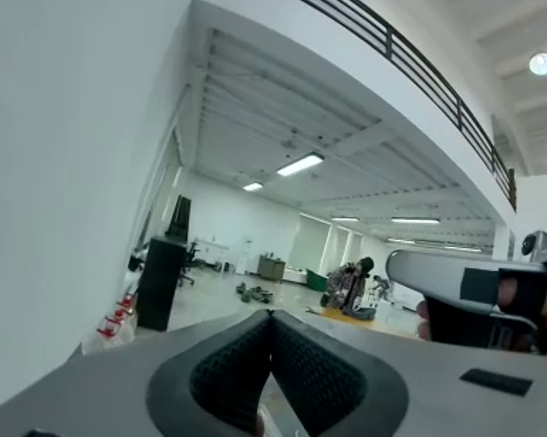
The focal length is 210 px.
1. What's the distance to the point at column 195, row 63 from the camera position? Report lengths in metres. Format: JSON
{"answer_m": 1.53}
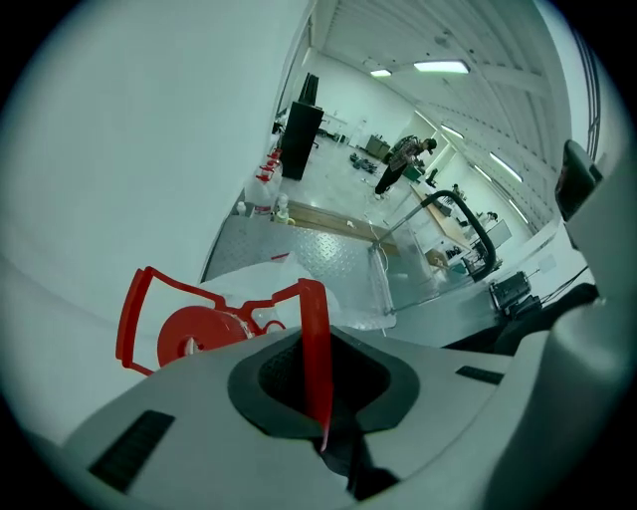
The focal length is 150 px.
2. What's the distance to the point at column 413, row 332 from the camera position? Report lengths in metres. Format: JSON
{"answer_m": 1.02}
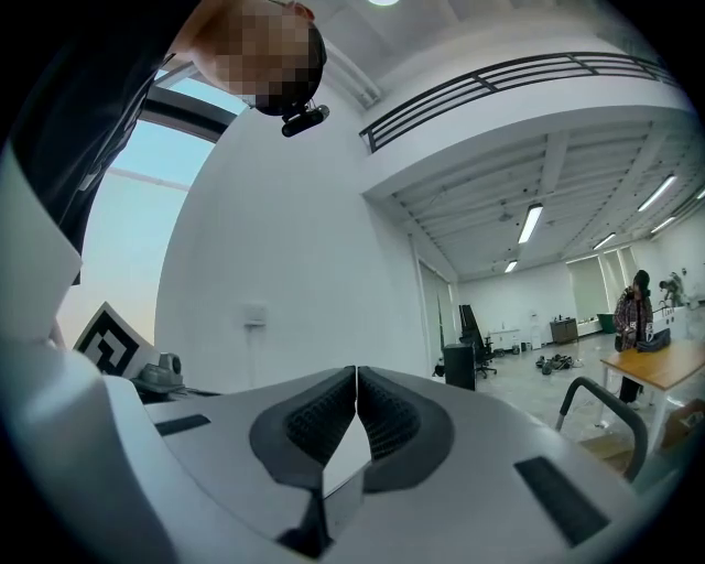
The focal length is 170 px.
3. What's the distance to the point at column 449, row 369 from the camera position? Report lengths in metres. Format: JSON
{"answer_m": 1.91}
